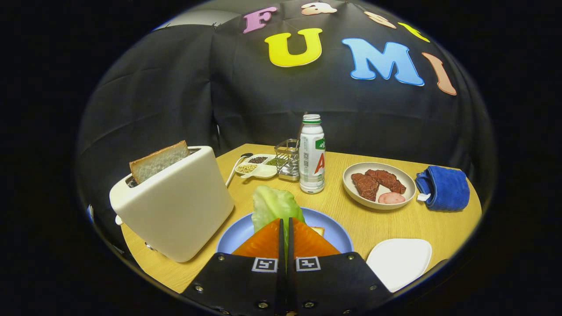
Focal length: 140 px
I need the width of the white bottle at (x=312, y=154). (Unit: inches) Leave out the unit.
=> 2.2
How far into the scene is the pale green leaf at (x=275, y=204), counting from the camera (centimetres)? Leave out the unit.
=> 15.6
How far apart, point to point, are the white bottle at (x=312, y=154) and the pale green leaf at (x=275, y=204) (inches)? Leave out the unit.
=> 7.0
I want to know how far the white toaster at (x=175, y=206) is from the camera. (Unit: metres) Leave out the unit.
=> 0.151
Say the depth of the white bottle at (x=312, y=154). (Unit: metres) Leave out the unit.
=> 0.302
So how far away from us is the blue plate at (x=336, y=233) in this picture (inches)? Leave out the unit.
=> 8.1
